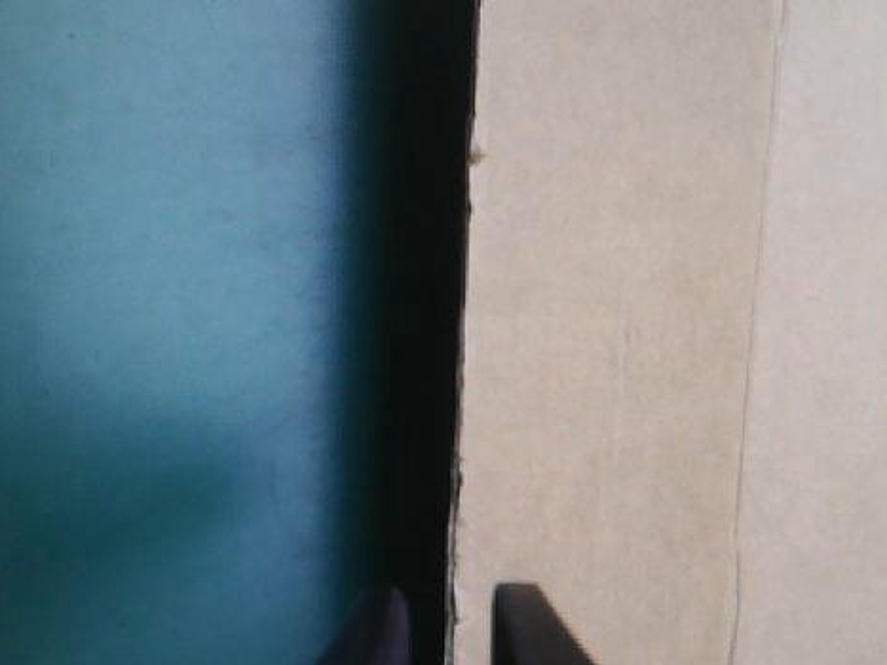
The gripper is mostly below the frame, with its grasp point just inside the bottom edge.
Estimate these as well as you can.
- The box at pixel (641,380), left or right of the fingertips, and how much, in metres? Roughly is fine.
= 0.04 to the right
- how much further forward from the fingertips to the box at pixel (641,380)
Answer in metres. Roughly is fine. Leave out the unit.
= 0.10
